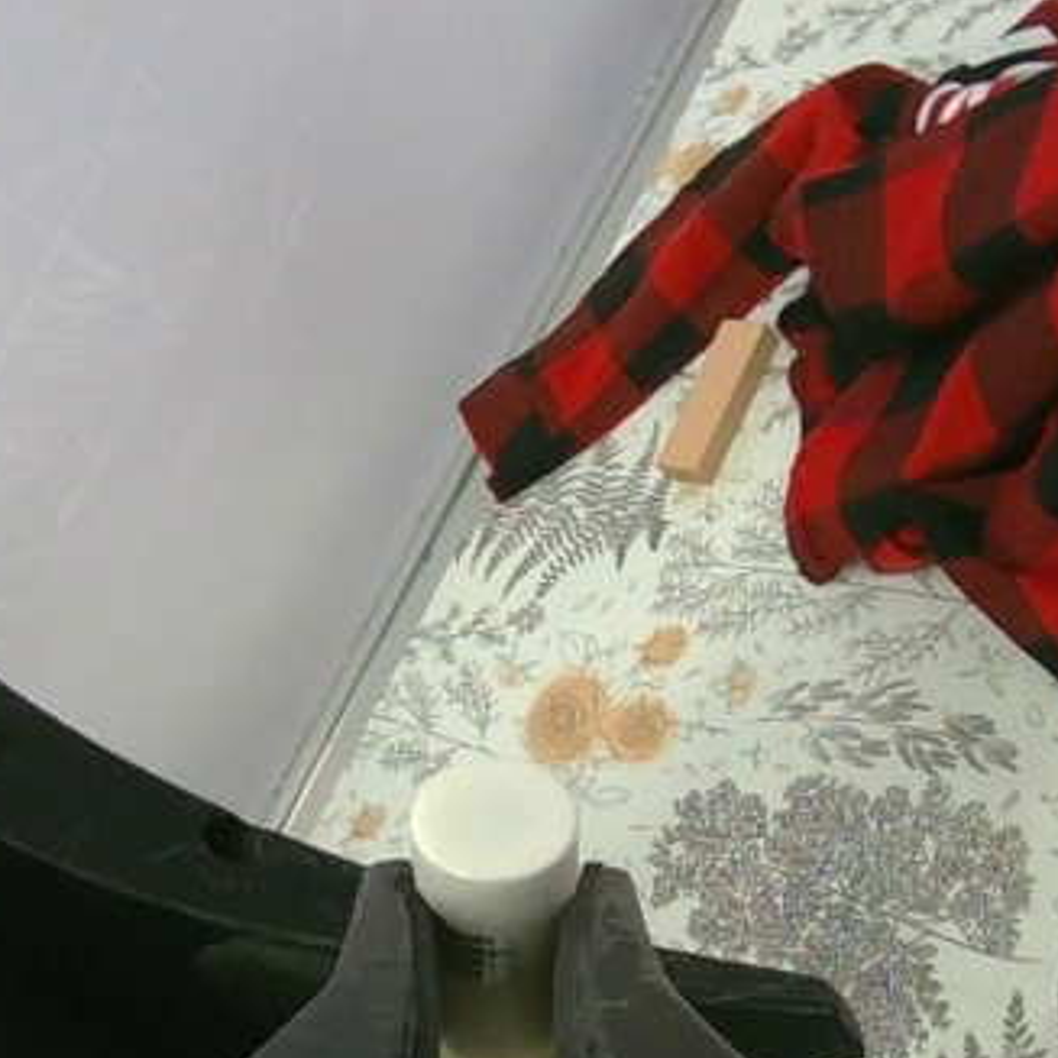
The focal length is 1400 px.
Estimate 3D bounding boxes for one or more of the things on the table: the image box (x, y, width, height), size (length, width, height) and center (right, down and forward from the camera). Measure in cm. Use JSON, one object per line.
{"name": "wooden block", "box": [657, 320, 116, 165], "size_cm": [7.7, 2.5, 1.5], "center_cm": [8.7, -5.4, 64.3]}

